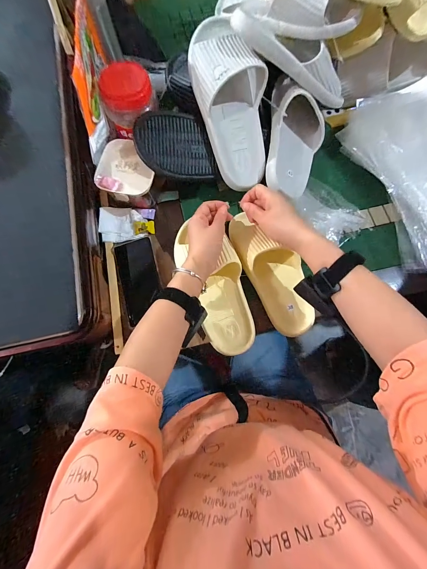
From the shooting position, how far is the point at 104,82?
0.407 metres

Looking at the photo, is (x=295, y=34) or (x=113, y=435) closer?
(x=113, y=435)

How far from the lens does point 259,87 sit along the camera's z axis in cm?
42.0

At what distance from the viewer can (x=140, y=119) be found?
41.7 centimetres

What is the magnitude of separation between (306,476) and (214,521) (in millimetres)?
93

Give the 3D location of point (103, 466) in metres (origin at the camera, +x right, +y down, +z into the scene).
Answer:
(-0.087, 0.145, 0.197)

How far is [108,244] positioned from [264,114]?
41.7 centimetres

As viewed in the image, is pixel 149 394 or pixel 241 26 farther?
pixel 241 26

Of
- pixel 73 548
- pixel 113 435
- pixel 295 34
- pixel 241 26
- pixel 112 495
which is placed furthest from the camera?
pixel 295 34

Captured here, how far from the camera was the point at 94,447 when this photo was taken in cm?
20.8

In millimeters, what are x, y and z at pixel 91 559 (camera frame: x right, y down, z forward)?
(-76, 172, 155)

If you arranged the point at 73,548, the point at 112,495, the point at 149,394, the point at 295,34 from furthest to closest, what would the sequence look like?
the point at 295,34, the point at 149,394, the point at 112,495, the point at 73,548

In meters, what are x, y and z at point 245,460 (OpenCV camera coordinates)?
(0.036, 0.202, 0.284)

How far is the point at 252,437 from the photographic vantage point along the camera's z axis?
1.052 ft

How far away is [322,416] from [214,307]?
309 mm

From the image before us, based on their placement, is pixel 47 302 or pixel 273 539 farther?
pixel 47 302

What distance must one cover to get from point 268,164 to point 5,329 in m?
0.531

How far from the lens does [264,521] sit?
0.694 ft

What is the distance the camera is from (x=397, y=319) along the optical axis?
0.862 ft

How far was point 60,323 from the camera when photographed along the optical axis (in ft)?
1.614

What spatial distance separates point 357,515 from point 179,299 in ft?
0.869

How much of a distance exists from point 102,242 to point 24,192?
0.501ft

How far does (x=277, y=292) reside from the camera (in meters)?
0.440
